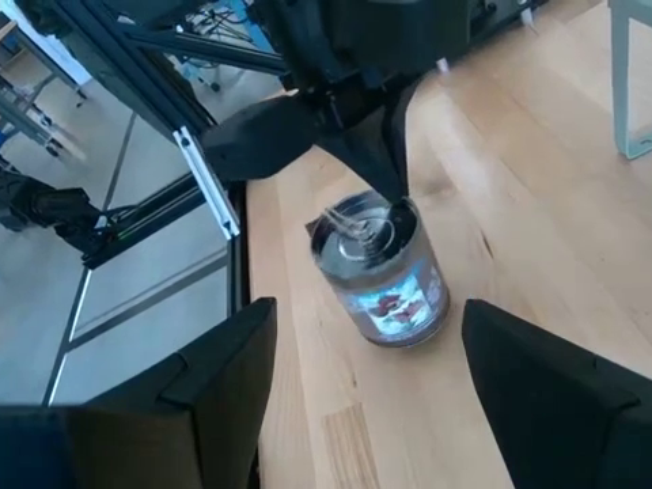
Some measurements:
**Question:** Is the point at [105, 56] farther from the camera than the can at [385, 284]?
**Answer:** yes

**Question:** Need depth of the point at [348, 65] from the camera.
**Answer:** 23.2 cm

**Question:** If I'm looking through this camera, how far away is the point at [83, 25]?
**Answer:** 45.9 cm

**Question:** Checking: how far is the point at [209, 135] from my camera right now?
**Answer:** 23.6 cm

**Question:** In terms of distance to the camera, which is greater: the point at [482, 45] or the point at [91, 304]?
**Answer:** the point at [91, 304]

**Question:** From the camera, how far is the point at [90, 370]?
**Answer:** 199.8 cm

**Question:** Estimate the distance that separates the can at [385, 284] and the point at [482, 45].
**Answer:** 39.9 cm

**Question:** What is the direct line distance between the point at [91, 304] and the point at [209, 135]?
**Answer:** 244.8 cm

